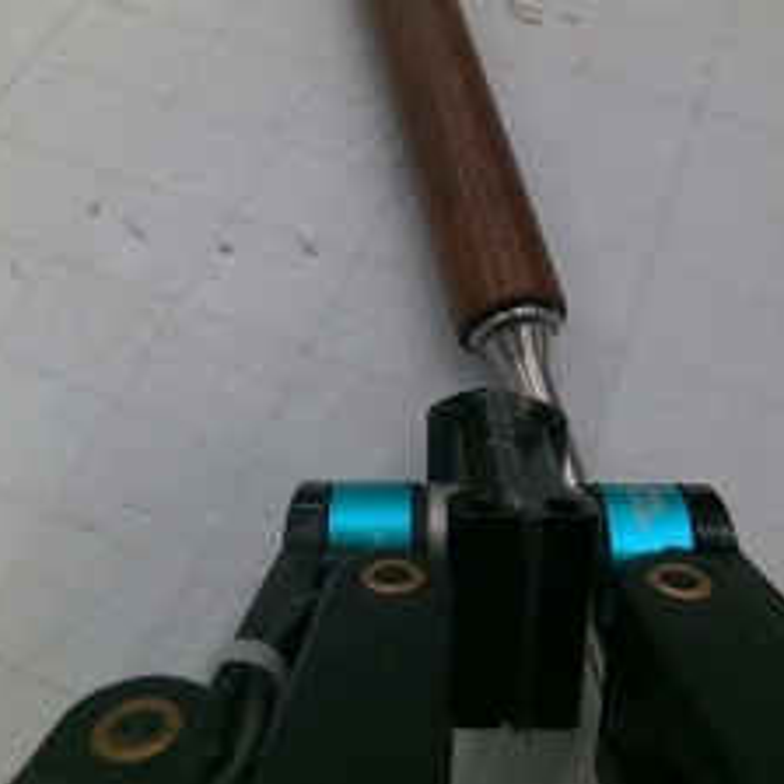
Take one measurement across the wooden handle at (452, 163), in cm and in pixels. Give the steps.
True span ≈ 1.6 cm
Opposite edges: (415, 176), (508, 145)
Apparent span = √((508 − 415)² + (176 − 145)²) = 98 px
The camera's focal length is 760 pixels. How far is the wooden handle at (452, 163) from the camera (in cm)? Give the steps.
Depth = focal length × true span / apparent span = 760 × 1.6 / 98 = 12.4 cm
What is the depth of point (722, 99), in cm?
15.0
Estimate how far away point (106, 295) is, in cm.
12.7
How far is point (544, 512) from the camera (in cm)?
7.4
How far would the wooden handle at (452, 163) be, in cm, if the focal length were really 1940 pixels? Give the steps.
Depth = focal length × true span / apparent span = 1940 × 1.6 / 98 = 31.7 cm
